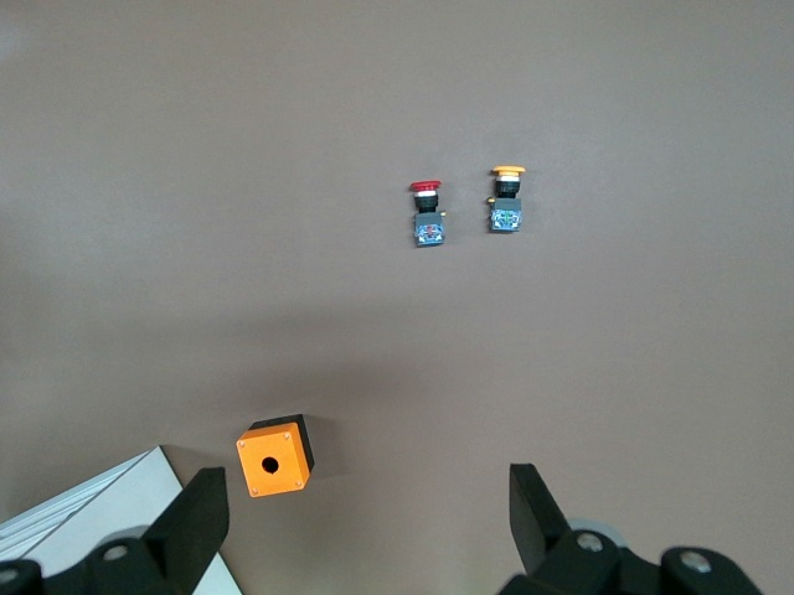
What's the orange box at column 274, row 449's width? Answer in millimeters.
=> That'd be about 88 millimeters.
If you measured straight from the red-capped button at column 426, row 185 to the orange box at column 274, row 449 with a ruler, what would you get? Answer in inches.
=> It's about 14.7 inches.
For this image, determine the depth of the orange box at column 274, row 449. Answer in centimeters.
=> Maybe 59.4 centimeters.
